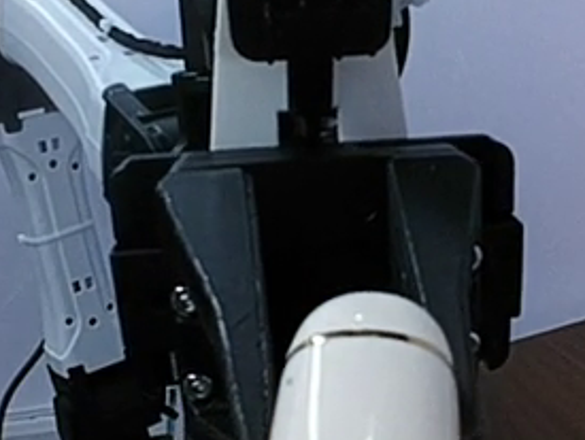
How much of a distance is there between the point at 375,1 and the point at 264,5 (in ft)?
0.078

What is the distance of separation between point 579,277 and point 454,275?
784 mm

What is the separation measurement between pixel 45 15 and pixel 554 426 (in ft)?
1.710

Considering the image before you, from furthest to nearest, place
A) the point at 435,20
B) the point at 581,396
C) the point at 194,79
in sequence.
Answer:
the point at 435,20
the point at 581,396
the point at 194,79

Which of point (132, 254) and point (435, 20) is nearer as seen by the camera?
point (132, 254)

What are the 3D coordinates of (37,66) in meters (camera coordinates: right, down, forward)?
(-0.150, -0.087, 0.398)

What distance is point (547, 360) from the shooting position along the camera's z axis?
71.6 cm

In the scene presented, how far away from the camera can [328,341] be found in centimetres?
9.0

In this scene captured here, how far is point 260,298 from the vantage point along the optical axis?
12.6cm

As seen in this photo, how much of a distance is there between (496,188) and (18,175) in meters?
0.405

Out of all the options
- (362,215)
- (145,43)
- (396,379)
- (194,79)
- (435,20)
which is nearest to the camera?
(396,379)

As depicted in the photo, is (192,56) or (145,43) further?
(145,43)

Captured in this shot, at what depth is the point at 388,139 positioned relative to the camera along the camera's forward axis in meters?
0.182

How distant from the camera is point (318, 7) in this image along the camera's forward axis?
149 mm

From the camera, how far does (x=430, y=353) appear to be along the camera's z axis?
9.0 centimetres

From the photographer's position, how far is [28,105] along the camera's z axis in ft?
1.580

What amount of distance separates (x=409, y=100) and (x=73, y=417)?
1.549 ft

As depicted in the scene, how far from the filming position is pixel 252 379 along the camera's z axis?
11.0 centimetres

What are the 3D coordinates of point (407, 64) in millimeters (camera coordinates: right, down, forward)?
(123, -167, 758)

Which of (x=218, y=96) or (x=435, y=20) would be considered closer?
(x=218, y=96)

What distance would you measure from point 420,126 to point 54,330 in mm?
446

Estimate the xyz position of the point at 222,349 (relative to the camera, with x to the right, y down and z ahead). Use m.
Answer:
(-0.012, 0.021, 0.117)

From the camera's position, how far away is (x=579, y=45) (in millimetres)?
779
